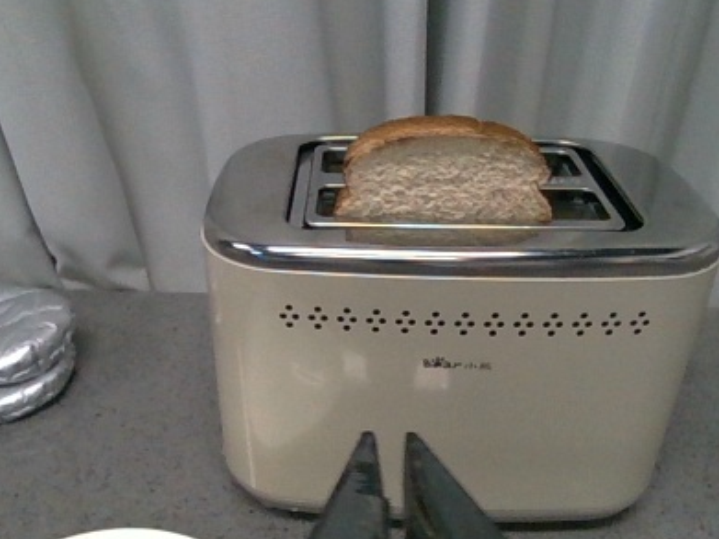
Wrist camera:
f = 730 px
Tell me how far the end effector's fingertips are from the bread near (423, 168).
=> 10.0 inches
Tell me how far the end effector's fingertips are from the toaster near (528, 346).
=> 10.2 inches
